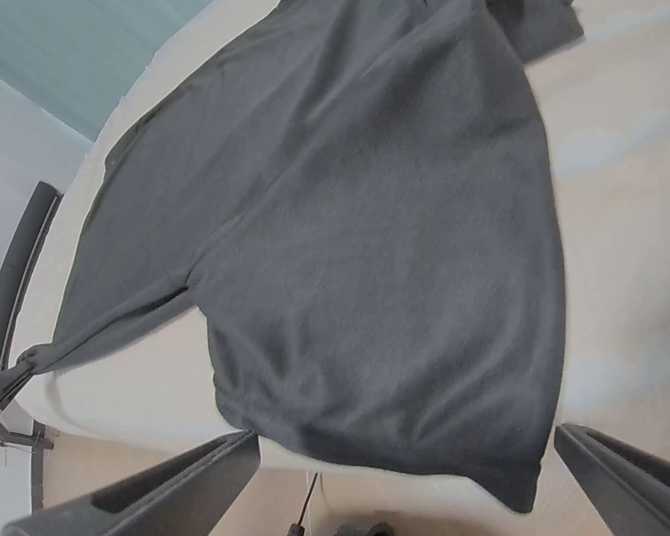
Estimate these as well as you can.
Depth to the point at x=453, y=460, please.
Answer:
8.7 cm
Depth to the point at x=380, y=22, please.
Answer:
19.5 cm
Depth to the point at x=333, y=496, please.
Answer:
51.8 cm
